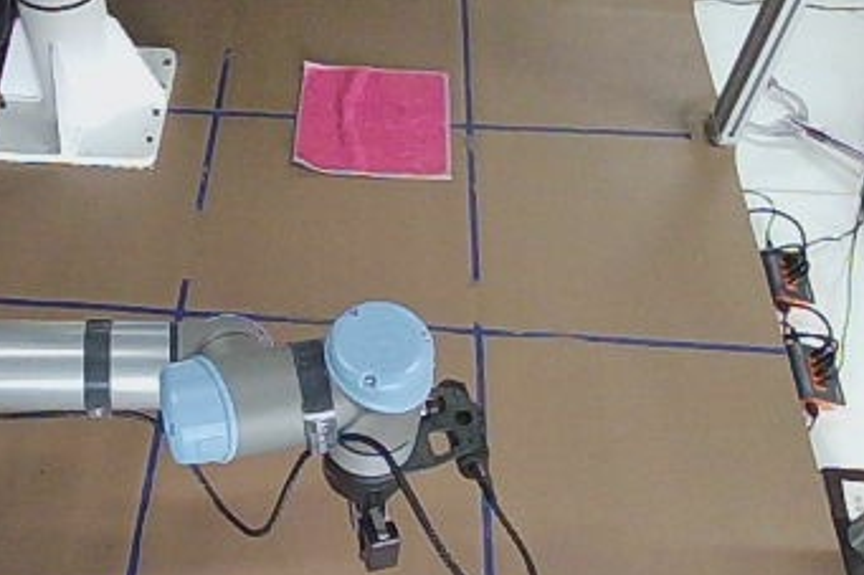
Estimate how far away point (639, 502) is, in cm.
109.6
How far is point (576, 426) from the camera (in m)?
1.154
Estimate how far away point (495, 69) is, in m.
1.545
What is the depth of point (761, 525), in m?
1.077
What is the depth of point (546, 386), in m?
1.187
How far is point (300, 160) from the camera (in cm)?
141.1
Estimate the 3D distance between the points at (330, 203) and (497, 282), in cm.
27.0
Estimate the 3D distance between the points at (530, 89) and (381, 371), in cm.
103.6
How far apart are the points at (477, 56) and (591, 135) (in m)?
0.247
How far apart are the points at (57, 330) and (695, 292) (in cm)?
89.9
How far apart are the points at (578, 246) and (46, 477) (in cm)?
78.1
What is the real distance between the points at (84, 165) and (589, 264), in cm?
75.1
